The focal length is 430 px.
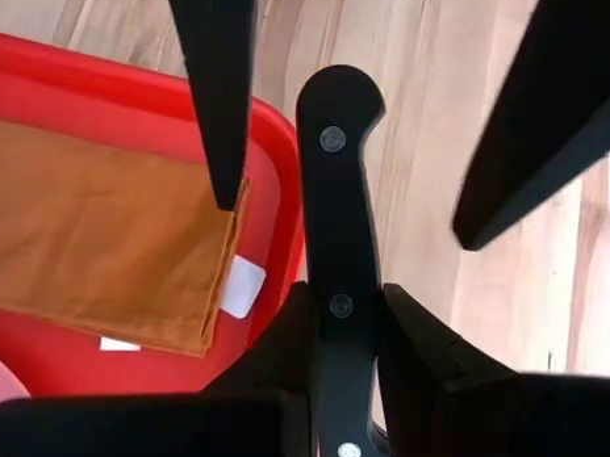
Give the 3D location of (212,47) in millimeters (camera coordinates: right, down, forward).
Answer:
(-15, -30, 70)

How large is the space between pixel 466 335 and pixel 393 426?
0.782 ft

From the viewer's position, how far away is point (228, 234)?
0.886 ft

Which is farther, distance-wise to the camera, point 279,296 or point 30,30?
point 30,30

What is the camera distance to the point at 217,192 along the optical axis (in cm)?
9.2

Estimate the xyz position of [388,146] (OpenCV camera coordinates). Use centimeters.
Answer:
(6.2, -6.1, 31.9)

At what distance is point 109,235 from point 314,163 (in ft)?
0.700

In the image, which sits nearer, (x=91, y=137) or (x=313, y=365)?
(x=313, y=365)

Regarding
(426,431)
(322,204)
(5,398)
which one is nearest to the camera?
(426,431)

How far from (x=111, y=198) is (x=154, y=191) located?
0.092ft

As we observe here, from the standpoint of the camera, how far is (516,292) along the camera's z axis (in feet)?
1.006

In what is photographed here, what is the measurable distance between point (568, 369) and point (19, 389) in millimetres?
354

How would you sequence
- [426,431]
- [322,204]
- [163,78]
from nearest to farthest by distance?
[426,431]
[322,204]
[163,78]

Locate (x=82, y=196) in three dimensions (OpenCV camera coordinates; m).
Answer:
(-0.146, -0.021, 0.275)

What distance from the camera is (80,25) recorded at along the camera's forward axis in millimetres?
312

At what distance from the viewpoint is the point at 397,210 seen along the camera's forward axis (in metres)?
0.309

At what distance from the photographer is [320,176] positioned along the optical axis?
9.9 cm

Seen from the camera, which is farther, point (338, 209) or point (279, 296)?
point (279, 296)

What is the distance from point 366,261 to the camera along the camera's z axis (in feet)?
0.330

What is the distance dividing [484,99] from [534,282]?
0.482ft

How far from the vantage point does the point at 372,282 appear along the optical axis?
0.331ft

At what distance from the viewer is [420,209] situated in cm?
31.1

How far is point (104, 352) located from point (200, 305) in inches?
2.95
